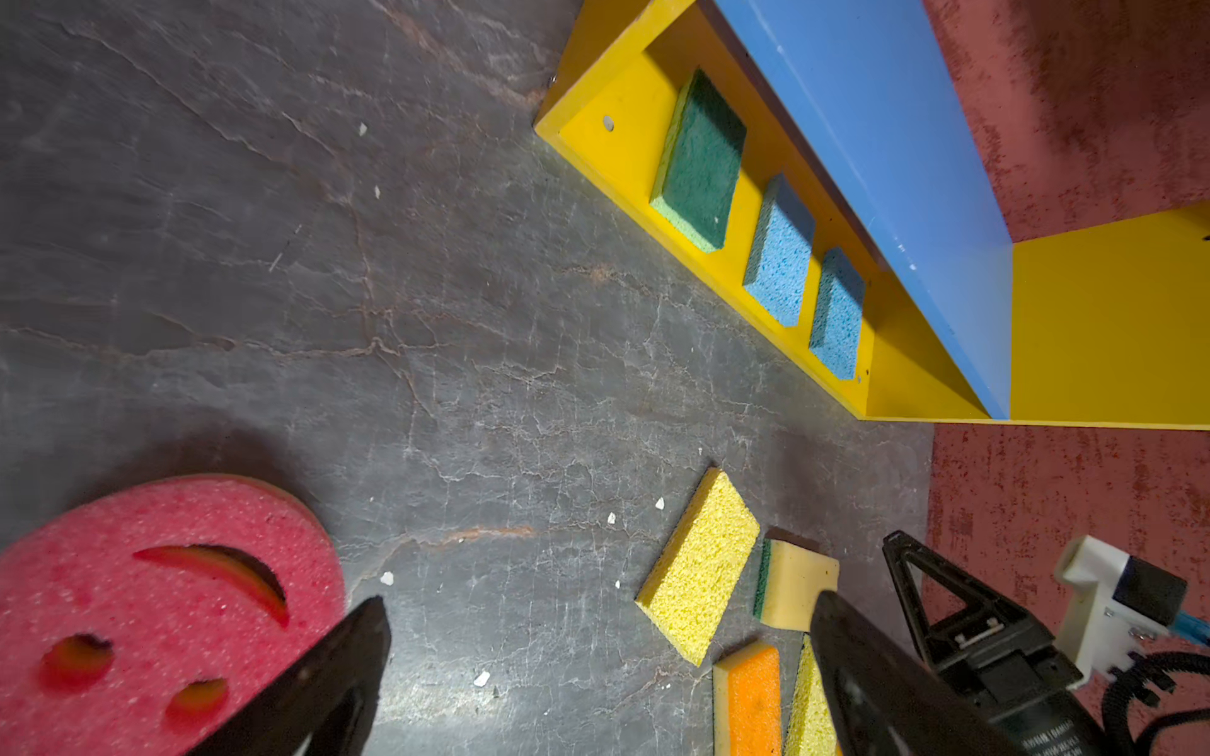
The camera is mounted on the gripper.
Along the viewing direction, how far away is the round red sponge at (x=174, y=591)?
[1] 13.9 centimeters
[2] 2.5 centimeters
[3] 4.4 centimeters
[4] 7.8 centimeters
[1]
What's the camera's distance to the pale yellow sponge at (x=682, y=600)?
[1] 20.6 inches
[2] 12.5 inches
[2]
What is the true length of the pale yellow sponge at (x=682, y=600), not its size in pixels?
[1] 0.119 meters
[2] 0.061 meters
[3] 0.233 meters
[1]
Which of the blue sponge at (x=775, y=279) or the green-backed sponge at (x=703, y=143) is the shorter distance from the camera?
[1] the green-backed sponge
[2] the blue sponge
[1]
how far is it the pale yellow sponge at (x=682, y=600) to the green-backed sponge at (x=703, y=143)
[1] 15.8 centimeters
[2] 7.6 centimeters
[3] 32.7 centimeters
[3]
